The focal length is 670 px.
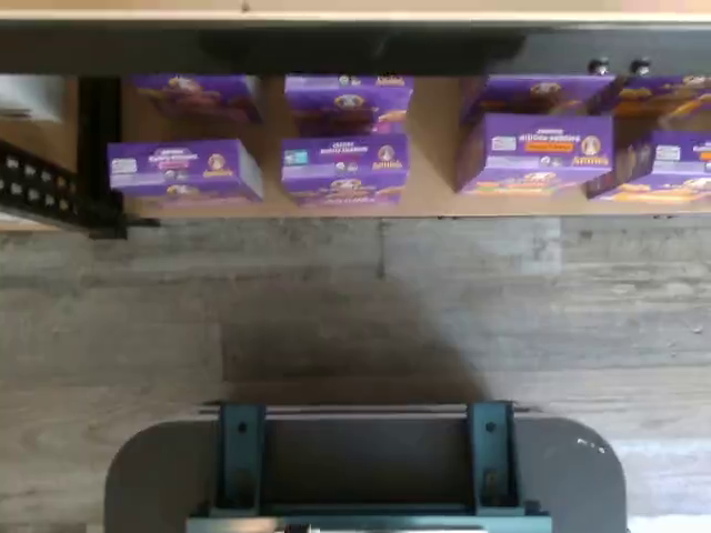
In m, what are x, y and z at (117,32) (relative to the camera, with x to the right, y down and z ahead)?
(-0.107, -0.106, 0.291)

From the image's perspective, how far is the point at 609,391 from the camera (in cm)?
99.5

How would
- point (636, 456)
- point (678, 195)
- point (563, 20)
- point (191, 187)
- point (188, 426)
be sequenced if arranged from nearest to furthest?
point (563, 20) → point (188, 426) → point (191, 187) → point (678, 195) → point (636, 456)

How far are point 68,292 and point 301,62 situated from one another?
31.28 inches

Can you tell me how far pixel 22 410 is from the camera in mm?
986

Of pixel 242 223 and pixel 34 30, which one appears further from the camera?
pixel 242 223

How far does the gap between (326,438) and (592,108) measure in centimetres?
57.2

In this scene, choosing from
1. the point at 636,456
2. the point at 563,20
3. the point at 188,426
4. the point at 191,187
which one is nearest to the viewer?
the point at 563,20

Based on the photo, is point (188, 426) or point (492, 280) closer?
point (188, 426)

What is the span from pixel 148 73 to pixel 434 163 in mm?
636

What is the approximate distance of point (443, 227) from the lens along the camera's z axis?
3.285 ft

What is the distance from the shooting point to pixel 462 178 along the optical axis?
87.7 cm

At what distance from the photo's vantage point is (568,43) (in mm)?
305

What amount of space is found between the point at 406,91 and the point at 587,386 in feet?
1.735

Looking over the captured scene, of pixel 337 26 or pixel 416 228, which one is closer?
pixel 337 26

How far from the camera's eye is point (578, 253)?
100.1 cm

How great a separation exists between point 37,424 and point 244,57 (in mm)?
854

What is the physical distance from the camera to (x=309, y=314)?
3.262ft

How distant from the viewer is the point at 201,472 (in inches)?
25.69

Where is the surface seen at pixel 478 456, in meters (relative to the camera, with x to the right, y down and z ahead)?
(0.106, 0.166, 0.627)

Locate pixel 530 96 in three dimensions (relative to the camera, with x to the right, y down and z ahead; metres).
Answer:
(0.197, -0.217, 0.802)

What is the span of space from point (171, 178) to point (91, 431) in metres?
0.465

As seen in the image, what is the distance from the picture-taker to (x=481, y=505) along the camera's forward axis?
603 mm
